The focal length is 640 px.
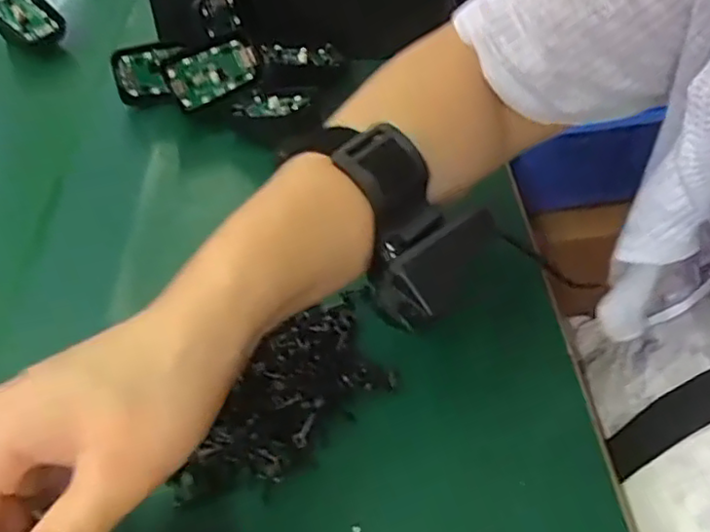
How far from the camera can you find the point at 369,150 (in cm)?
27.0

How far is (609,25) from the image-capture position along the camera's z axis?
0.850 feet

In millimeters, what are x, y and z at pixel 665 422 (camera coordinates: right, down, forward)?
(150, 76, 307)

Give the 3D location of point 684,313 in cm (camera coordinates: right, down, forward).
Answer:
(17.8, 2.6, 34.2)

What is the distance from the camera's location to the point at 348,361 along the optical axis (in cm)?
32.5

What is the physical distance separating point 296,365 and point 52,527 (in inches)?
5.69

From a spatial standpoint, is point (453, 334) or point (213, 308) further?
point (453, 334)

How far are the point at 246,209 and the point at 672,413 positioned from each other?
0.223 m

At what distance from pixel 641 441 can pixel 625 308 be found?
6.6cm

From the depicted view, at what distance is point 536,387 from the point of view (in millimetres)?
325

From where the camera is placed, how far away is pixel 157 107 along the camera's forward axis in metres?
0.468

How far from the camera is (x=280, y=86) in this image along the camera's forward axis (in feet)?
1.512

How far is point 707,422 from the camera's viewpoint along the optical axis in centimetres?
29.2

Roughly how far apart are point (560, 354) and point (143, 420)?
0.219 meters

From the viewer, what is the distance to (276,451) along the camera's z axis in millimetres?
293

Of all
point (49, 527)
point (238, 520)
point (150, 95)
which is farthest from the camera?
point (150, 95)

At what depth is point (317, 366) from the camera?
12.62 inches

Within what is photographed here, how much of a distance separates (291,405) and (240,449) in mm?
31

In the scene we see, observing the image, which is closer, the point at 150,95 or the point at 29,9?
the point at 150,95

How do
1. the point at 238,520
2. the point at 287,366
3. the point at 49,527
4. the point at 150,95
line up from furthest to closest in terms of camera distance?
the point at 150,95
the point at 287,366
the point at 238,520
the point at 49,527

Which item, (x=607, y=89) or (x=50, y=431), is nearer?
(x=50, y=431)

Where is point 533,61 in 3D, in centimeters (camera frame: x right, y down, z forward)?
(7.9, -9.0, 28.1)

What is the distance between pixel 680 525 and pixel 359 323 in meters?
0.178
